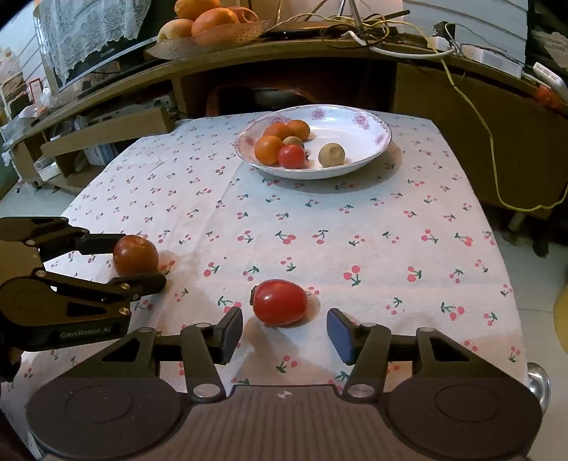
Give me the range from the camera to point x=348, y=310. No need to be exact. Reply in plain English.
The depth of point x=348, y=310 is 7 inches.
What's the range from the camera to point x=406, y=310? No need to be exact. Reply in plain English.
Point x=406, y=310 appears at a camera distance of 6 inches.
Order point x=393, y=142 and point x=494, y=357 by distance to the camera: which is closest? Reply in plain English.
The nearer to the camera, of point x=393, y=142 and point x=494, y=357, is point x=494, y=357.
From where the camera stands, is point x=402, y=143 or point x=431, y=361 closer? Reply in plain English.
Of the two, point x=402, y=143 and point x=431, y=361, the one nearest the camera is point x=431, y=361.
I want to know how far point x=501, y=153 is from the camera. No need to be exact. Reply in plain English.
Along the camera's viewing axis, point x=501, y=153 is 13 inches out.
